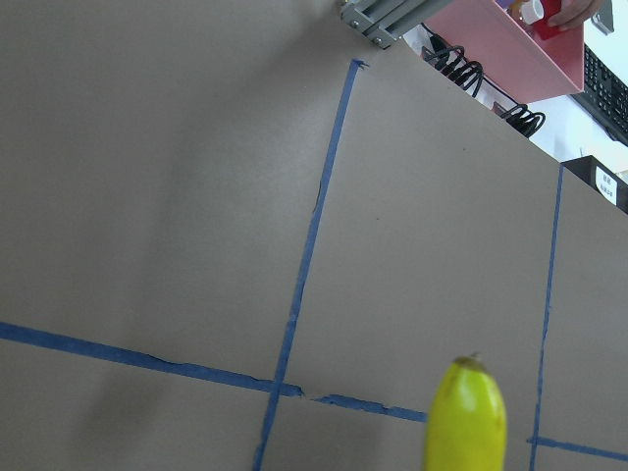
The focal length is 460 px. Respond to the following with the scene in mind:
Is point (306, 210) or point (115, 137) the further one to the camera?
point (306, 210)

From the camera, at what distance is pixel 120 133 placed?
0.346 meters

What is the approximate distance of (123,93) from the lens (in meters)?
0.350

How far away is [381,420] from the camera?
0.454 metres

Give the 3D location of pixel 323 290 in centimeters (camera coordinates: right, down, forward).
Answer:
(0.8, 5.0, 43.2)

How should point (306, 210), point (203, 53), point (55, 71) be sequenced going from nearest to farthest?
point (55, 71) < point (203, 53) < point (306, 210)

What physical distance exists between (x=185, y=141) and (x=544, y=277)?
0.519m

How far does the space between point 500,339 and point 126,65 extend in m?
0.509

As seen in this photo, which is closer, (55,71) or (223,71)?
(55,71)

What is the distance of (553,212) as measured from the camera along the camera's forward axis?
0.670m

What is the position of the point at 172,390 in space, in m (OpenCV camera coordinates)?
(-0.108, 0.115, 0.346)

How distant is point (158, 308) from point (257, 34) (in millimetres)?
261

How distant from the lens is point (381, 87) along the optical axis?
1.649ft

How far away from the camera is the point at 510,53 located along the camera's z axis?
0.679m

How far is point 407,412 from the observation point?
47.4cm

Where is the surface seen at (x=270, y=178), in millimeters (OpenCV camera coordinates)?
(-40, -54, 413)

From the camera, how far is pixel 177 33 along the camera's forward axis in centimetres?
37.9

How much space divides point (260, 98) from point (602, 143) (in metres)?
0.885

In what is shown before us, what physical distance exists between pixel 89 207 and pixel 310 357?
22.3cm

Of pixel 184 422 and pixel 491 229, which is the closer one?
pixel 184 422

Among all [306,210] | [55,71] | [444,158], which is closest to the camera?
[55,71]

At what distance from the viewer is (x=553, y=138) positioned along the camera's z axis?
0.867 metres

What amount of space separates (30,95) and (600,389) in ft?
2.633
